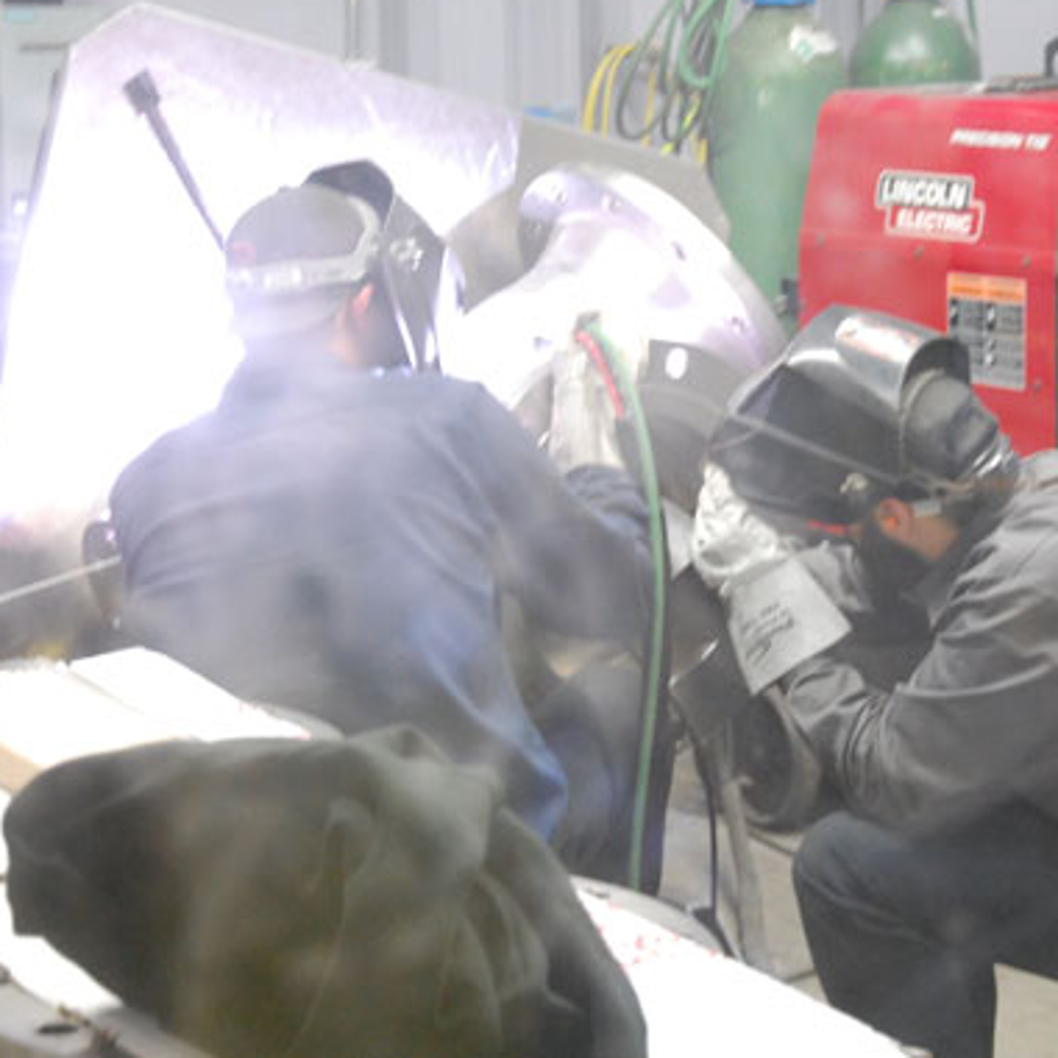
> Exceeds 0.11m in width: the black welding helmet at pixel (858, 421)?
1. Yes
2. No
1.
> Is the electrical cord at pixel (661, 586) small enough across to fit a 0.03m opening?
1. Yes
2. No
1.
